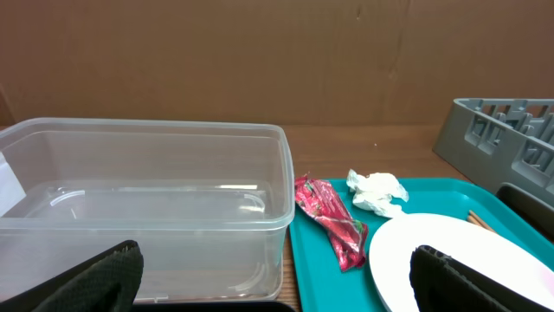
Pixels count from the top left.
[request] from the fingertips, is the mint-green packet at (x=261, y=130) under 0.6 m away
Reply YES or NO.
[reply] not found
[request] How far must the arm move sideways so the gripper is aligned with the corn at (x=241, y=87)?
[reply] not in view
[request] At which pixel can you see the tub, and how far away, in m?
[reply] (x=147, y=199), 0.375 m
